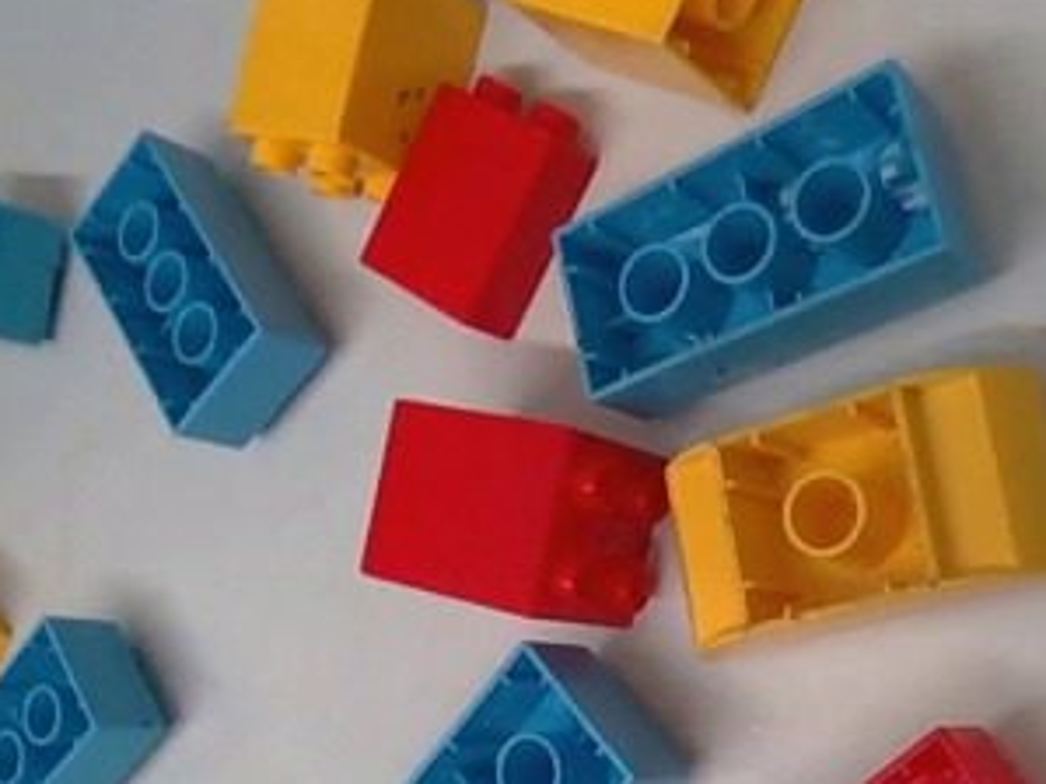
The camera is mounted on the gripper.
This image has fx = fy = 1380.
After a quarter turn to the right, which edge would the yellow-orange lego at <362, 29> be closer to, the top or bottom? Top.
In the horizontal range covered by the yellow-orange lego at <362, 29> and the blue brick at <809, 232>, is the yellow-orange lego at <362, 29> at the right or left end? Left.
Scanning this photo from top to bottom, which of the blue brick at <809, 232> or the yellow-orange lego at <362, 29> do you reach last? The blue brick.
